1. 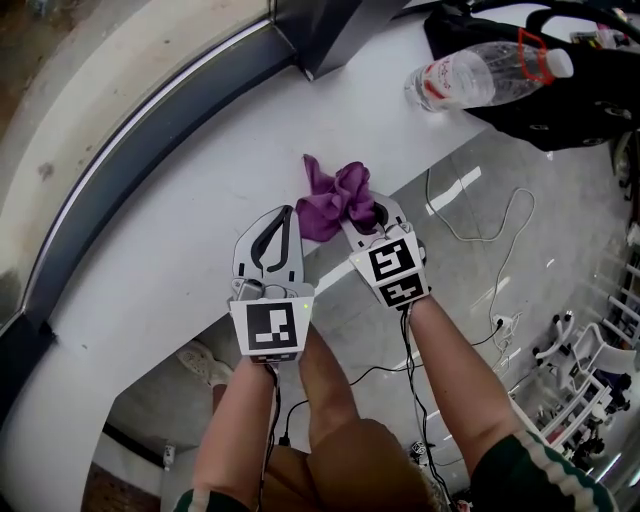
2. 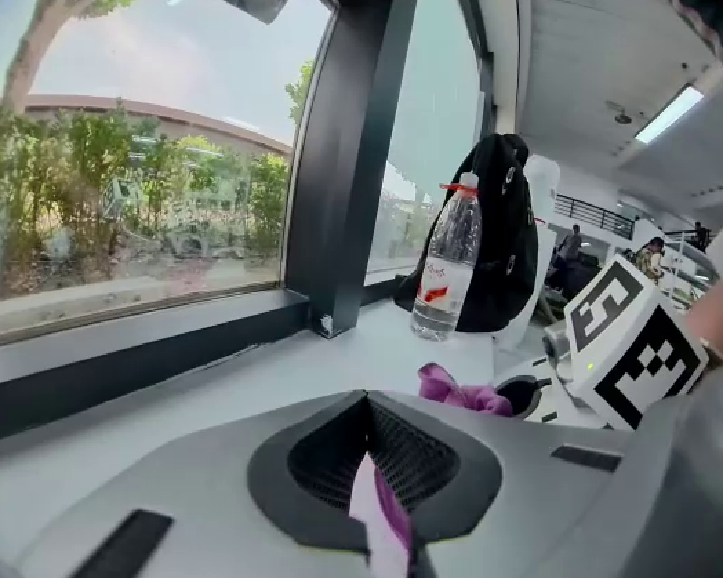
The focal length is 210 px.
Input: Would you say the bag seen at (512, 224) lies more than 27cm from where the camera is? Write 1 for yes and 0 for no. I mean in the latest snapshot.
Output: 1
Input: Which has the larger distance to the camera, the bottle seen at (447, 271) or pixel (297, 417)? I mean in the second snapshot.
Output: The bottle seen at (447, 271)
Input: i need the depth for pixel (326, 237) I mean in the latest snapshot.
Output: Approximately 28.5cm
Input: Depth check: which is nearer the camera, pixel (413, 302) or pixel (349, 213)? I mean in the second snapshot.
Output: Pixel (349, 213)
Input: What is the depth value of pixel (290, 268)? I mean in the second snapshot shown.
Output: Approximately 33.4cm
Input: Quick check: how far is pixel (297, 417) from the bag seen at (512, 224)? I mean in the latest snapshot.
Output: Approximately 47.4cm
